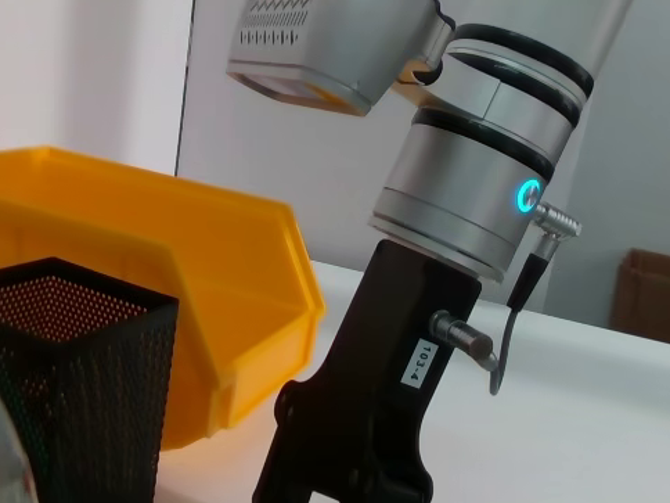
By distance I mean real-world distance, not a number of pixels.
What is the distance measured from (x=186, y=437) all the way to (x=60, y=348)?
0.441 feet

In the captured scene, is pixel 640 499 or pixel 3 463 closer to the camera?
pixel 3 463

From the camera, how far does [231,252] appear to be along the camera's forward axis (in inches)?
20.85

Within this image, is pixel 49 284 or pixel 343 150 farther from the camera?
pixel 343 150

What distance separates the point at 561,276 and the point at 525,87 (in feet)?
9.593

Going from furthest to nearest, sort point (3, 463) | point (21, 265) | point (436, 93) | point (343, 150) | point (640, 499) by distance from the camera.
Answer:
point (343, 150), point (640, 499), point (21, 265), point (436, 93), point (3, 463)

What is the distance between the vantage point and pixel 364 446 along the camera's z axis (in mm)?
298

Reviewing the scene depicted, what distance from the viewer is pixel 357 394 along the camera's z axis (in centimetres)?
30.3

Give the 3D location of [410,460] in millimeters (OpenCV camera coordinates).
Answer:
(27, 76, 306)

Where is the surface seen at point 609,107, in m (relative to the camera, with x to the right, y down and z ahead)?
(0.949, -0.498, 2.915)

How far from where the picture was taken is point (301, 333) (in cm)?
50.7

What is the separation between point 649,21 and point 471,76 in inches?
110.56

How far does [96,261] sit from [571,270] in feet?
9.341

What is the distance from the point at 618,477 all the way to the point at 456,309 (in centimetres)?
26.7

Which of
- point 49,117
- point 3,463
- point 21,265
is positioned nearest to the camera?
point 3,463

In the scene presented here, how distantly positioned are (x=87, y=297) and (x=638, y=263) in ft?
9.373

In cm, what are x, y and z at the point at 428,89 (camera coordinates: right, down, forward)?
(3.2, -5.5, 28.8)

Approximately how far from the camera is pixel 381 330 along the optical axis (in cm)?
30.1

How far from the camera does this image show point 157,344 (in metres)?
0.352

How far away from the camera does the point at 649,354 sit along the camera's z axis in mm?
735

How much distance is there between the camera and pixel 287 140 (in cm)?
84.9

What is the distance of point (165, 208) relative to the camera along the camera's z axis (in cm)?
53.9
